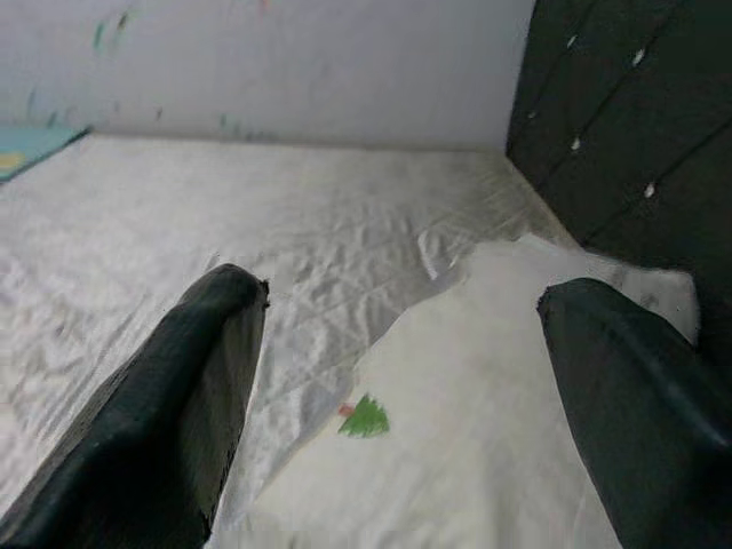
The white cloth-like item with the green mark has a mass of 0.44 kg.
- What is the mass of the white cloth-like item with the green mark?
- Its mass is 0.44 kg.
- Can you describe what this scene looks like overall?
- Two dark gripper fingers reach in from the bottom corners over a pale, wrinkled surface that looks like a bed or mattress. A white cloth-like item with a small green mark lies between and beyond them. There is a light wall with coloured marks at the back and a dark padded panel with shiny studs on the right.
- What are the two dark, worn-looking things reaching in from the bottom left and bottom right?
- They are the fingers of the gripper.
- Which sits in front relative to the camera, pixel x=662, y=69 or pixel x=542, y=181? Return JSON.
- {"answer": "pixel x=662, y=69"}
- Tell me how far into the scene pixel x=345, y=488 sits, measured from the camera. In cm, please. Return JSON.
- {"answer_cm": 35.3}
- I'd like the distance from the camera to the point at x=480, y=459. In cm, please. Return JSON.
- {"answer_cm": 33.8}
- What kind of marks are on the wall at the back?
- Small green and reddish smudges
